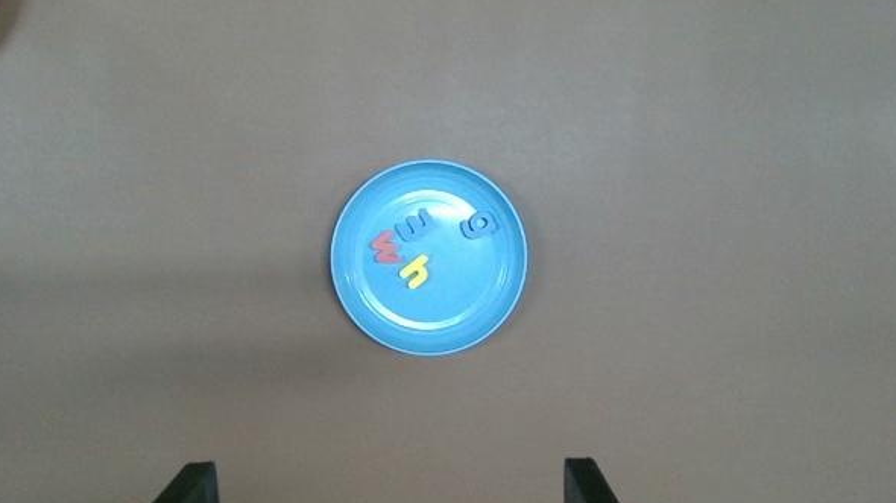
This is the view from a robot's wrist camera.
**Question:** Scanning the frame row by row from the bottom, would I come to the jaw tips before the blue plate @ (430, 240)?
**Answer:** yep

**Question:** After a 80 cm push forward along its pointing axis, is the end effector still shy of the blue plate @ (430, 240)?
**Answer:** nope

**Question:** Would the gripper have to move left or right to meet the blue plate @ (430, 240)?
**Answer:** right

